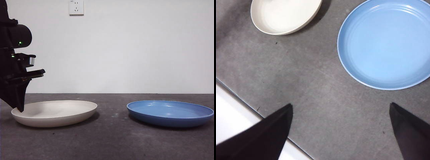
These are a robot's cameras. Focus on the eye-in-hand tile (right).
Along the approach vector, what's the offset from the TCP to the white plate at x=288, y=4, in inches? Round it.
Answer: 14 in.
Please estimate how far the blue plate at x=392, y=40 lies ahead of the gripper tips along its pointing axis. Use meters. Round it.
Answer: 0.24 m.
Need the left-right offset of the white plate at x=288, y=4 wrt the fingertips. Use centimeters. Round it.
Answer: Left: 13 cm.
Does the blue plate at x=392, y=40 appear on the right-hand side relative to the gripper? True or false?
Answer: True.
